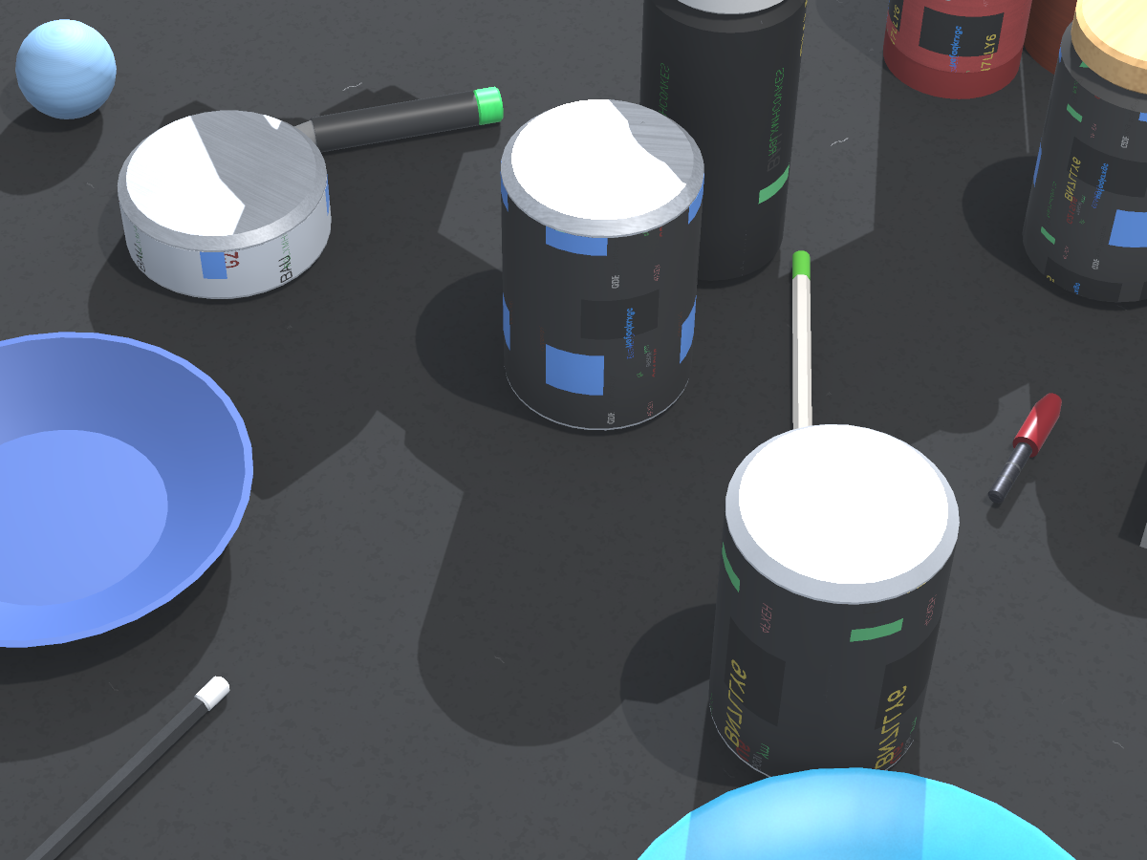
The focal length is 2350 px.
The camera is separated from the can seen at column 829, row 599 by 28.3 inches.
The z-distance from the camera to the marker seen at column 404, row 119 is 39.9 inches.
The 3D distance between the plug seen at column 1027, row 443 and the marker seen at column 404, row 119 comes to 12.0 inches.
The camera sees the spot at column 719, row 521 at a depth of 34.6 inches.
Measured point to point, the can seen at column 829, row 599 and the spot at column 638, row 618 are 5.5 inches apart.
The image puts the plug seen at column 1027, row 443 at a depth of 35.2 inches.
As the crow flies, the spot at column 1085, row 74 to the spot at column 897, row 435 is 6.1 inches.
